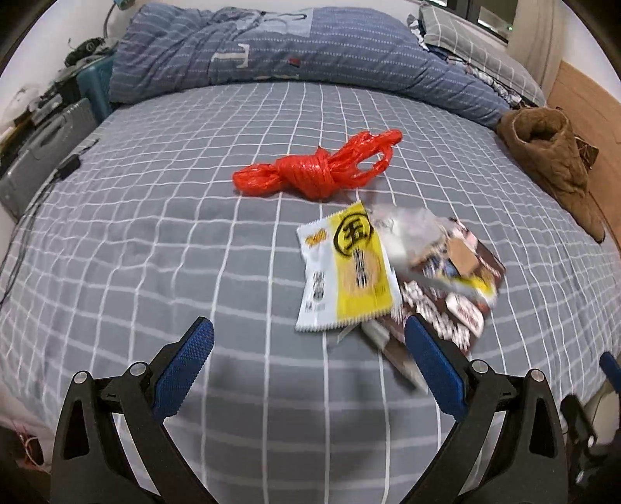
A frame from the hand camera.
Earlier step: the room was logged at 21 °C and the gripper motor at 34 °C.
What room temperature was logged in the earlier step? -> 21 °C
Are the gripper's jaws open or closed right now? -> Open
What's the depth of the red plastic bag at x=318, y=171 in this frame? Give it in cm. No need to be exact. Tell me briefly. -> The distance from the camera to the red plastic bag at x=318, y=171 is 25 centimetres.
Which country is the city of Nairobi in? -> Nairobi is in Kenya.
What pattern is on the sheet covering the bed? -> A grid of pale lines
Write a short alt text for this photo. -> A robot gripper reaches over a bed with several plastic bags and packets lying on it.
